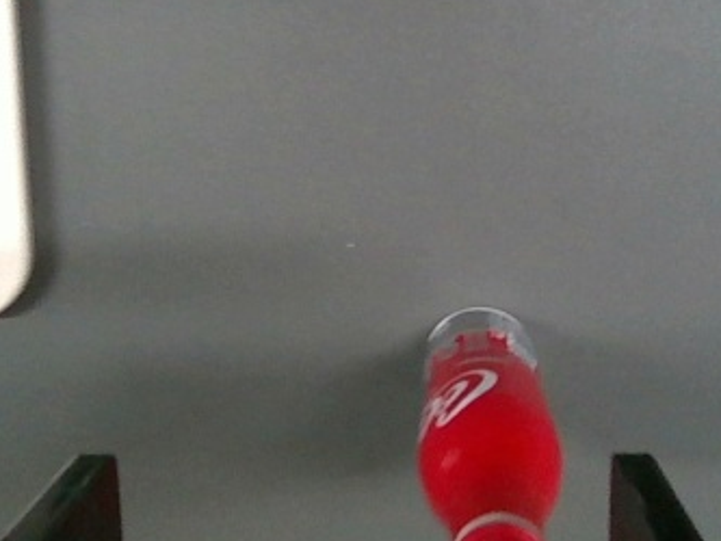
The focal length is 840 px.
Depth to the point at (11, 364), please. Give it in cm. It's about 41.7 cm away.
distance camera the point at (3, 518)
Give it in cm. Its depth is about 43.8 cm.
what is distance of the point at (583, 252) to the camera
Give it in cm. Approximately 38.6 cm.
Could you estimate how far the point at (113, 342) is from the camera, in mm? I'd estimate 411 mm.
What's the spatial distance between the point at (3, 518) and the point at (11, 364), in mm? I get 81 mm.
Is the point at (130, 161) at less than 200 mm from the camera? no
